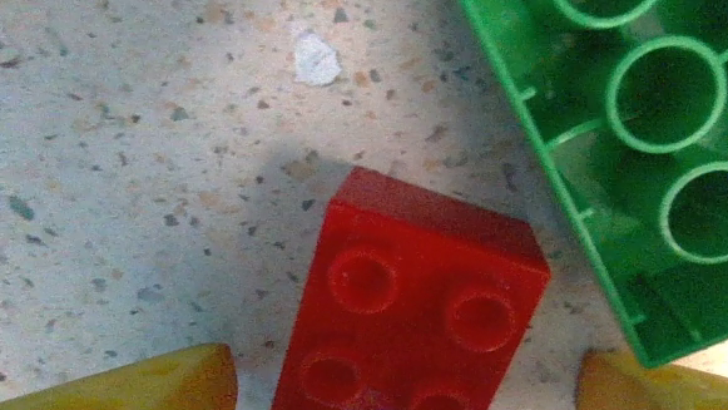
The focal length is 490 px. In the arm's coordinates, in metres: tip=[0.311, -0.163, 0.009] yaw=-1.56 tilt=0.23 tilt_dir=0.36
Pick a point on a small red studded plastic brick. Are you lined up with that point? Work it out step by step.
Small red studded plastic brick: pixel (427, 281)
Where the gripper would land: (407, 371)
Error right in the picture ~ 0.004 m
Error up in the picture ~ 0.028 m
Picture right, in the arm's axes = (cos(yaw), sin(yaw)) = (cos(-1.56), sin(-1.56)) = (0.011, -1.000)
Picture up, in the arm's axes = (-sin(yaw), cos(yaw)) = (1.000, 0.011)
Move = error right * picture right + error up * picture up = 0.004 * (0.011, -1.000) + 0.028 * (1.000, 0.011) = (0.028, -0.004) m
Target = tip + move = (0.311, -0.163) + (0.028, -0.004) = (0.339, -0.167) m
Distance to move = sqrt(0.028**2 + (-0.004)**2) = 0.028 m
Lined up (within 0.02 m)? 0.028 >= 0.02, so no
